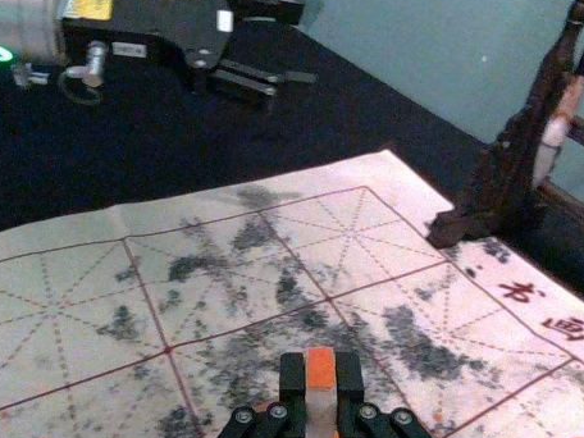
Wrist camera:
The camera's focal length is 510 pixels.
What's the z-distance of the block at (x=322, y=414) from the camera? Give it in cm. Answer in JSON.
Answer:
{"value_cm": 14.4}
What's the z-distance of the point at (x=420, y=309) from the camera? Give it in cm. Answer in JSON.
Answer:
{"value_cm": 30.5}
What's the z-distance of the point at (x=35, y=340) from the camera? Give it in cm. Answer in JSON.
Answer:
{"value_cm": 26.2}
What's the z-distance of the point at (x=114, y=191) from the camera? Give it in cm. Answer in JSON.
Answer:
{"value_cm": 37.6}
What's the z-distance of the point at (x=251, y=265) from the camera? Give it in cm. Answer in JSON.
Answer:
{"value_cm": 32.4}
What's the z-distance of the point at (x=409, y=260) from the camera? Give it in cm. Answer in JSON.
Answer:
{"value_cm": 34.2}
